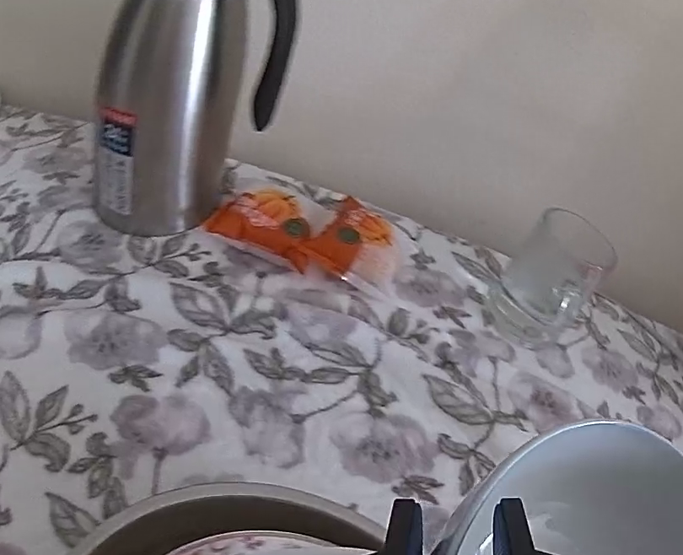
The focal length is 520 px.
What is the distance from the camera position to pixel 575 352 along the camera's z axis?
477mm

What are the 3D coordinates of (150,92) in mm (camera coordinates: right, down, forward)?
(-151, -146, 364)

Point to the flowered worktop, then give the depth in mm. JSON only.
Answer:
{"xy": [31, 351], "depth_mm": 327}

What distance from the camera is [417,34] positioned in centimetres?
46.9

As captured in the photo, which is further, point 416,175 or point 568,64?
point 416,175

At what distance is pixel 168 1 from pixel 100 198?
184mm

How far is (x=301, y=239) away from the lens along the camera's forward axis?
0.438 m

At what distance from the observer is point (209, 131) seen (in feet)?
1.347

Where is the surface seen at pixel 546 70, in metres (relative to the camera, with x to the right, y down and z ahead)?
(0.191, -0.217, 0.465)

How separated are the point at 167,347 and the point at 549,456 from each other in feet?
0.956

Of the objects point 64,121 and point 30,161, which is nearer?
point 30,161

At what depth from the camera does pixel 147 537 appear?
0.217 meters

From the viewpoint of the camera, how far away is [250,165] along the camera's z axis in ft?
1.831

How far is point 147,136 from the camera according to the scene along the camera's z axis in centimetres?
38.1

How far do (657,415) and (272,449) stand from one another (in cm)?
38.9

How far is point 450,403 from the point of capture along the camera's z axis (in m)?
0.381

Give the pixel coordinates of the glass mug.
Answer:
(556, 266)

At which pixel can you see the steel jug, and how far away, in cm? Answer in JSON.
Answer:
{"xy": [184, 81], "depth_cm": 36.8}

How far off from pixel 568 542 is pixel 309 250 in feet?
1.080
